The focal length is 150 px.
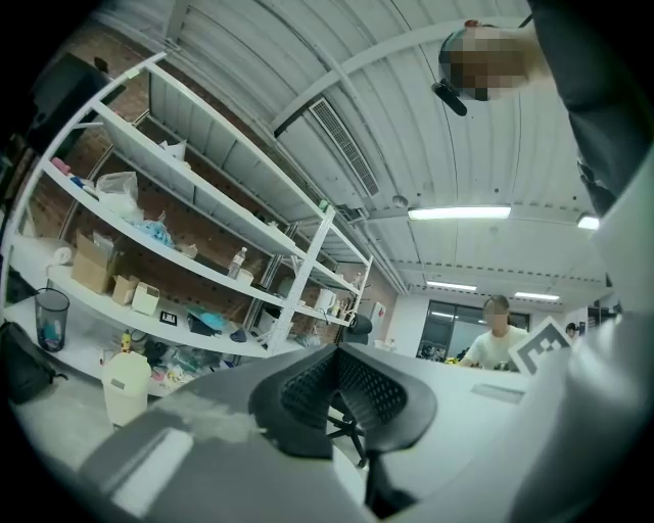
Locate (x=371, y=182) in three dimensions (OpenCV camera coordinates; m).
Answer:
(0.496, -0.987, 1.692)

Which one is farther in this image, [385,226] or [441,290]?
[441,290]

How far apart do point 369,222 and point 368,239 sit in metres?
0.401

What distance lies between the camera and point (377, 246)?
2665mm

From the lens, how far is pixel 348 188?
1.789 metres

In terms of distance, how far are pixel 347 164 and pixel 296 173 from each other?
0.670m

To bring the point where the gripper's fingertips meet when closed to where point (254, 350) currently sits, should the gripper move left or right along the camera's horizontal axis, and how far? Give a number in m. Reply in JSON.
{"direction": "left", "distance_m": 0.546}

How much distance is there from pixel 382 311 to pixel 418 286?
108.62 inches

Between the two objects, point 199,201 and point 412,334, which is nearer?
point 199,201

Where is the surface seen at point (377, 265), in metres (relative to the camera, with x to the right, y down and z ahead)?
(1.097, 0.017, 3.474)

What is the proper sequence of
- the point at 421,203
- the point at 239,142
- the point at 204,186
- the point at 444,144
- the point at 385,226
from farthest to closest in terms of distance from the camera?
the point at 385,226 → the point at 421,203 → the point at 444,144 → the point at 239,142 → the point at 204,186

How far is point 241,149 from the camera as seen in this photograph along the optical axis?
859 mm

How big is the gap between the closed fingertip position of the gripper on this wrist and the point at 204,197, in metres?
1.209

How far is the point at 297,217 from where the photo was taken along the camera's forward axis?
1.553m

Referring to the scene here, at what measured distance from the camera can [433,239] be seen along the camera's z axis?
2434 mm

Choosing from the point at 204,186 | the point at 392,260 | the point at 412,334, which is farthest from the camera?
the point at 412,334

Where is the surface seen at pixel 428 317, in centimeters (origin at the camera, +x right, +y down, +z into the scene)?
(308.8, 166.0, 422.3)

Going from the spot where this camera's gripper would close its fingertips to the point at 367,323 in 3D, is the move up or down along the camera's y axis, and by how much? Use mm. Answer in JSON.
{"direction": "down", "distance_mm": 495}

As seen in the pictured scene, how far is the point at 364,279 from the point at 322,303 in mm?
701

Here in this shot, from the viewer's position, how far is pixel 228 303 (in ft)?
4.372

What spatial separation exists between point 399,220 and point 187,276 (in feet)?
8.494

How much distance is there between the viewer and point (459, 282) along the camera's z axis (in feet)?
10.348

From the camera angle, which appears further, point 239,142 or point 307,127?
point 307,127

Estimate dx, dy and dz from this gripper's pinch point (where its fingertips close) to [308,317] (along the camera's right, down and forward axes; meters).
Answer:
(-0.317, 0.692, 1.983)

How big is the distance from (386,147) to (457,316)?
4.977 meters

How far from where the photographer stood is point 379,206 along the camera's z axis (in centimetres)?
229.2

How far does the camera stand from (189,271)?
1063 mm
